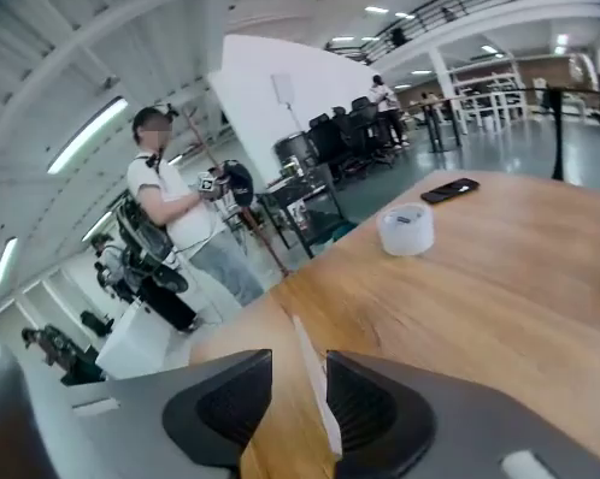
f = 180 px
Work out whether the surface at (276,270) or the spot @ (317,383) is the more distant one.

Comparing the spot @ (317,383) and the surface at (276,270), the more distant object is the surface at (276,270).

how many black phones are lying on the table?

there's one black phone on the table.

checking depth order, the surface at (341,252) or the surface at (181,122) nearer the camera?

Looking at the surface at (341,252) and the surface at (181,122), what sits nearer the lens is the surface at (341,252).

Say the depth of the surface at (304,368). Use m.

In this image, the depth of the surface at (304,368) is roughly 0.22 metres.

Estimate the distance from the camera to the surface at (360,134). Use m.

Looking through the camera, the surface at (360,134) is about 2.61 metres away.

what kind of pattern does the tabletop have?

brown wood grain

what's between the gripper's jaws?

a thin, flat white piece seen edge-on

